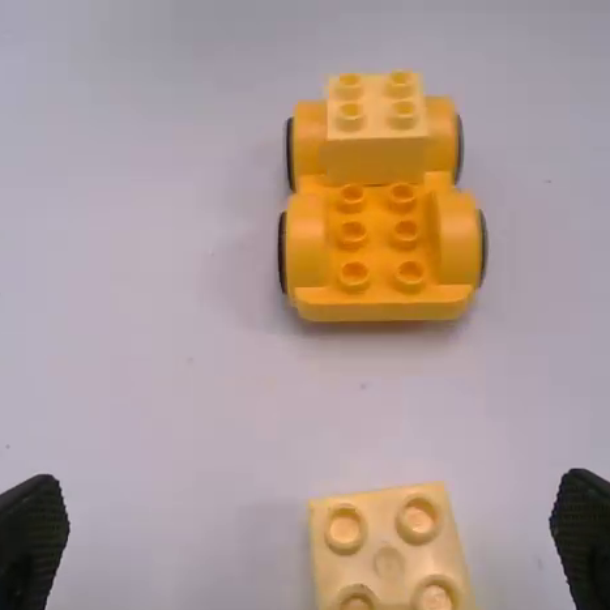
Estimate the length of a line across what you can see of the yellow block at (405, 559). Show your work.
Actual span ≈ 3.0 cm
Edges: (314, 568), (461, 554)
Span in pixels = sqrt((461 - 314)^2 + (568 - 554)^2) = 148 px
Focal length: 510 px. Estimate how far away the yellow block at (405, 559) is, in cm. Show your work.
Depth = focal length * actual span / span in pixels = 510 * 3.0 / 148 = 10.3 cm
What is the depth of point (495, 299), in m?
0.166
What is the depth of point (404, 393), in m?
0.150
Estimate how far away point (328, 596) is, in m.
0.102
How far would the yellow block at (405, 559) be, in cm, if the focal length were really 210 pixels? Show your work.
Depth = focal length * actual span / span in pixels = 210 * 3.0 / 148 = 4.3 cm
